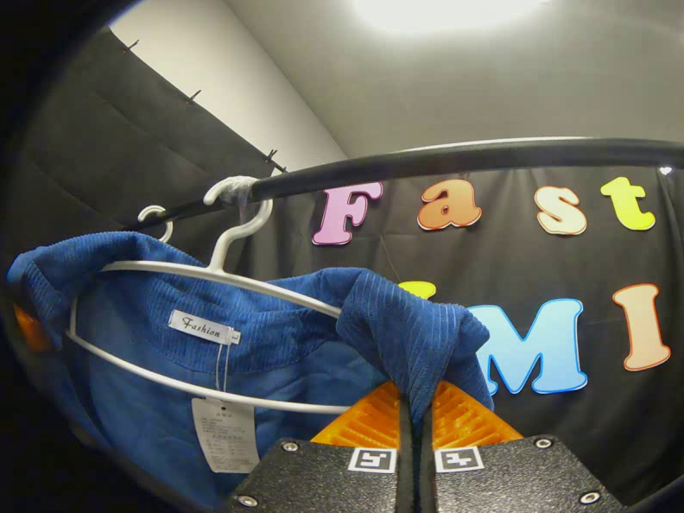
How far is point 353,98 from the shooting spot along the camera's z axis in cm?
195.2

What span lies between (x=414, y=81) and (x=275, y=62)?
1133 mm

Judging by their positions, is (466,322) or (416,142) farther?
(416,142)

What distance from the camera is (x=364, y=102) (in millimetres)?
1987

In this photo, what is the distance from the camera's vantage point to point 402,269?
83.6 centimetres

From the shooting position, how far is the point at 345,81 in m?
1.784

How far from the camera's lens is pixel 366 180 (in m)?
0.159

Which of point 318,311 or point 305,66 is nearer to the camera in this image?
point 318,311

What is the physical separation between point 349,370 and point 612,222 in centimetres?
93.9

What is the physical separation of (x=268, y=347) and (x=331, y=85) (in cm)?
230.5

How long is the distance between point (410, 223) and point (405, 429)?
0.872 meters

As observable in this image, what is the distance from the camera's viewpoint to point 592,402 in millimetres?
381

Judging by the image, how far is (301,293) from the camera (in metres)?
0.202

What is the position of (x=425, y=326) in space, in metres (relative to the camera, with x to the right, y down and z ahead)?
(0.040, 0.040, 0.129)

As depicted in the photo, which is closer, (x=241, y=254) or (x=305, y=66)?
(x=241, y=254)

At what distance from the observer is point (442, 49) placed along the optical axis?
4.204 feet

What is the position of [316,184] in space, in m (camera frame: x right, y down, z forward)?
(-0.018, -0.053, 0.177)
